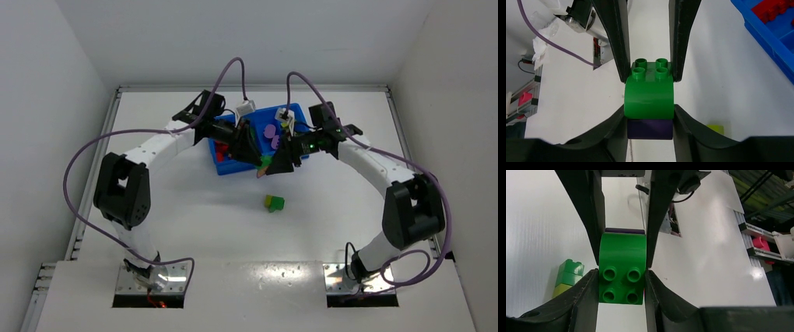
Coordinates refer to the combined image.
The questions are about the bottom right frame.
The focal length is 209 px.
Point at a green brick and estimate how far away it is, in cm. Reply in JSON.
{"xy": [622, 267], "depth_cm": 14.1}
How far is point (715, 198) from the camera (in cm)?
79.5
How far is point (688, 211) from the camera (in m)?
0.645
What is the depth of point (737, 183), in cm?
338.8
